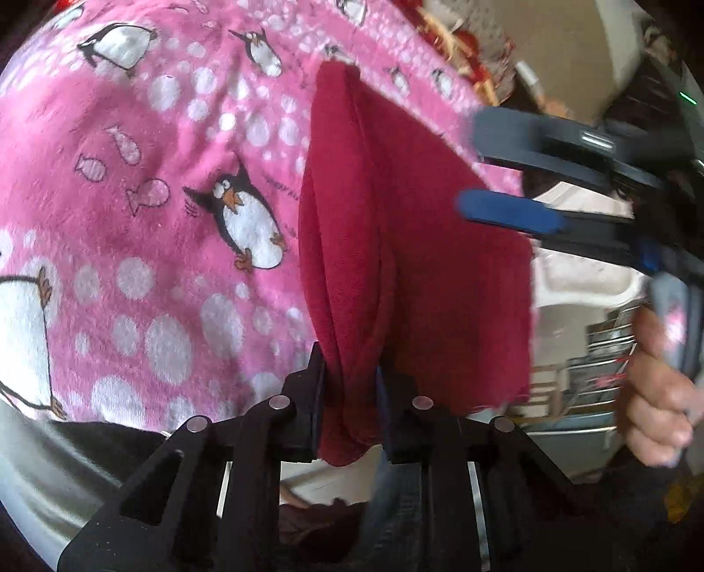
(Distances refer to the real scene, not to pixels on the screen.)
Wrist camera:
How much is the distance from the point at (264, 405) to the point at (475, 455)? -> 7 centimeters.
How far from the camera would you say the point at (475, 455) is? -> 6 centimeters.
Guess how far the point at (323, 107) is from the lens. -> 13 centimeters.
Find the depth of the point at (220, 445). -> 6 centimeters.
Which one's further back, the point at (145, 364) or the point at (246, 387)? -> The point at (246, 387).
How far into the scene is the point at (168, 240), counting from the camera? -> 8 centimeters.
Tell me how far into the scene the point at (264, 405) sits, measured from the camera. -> 8 centimeters.
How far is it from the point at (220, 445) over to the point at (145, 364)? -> 3 centimeters.
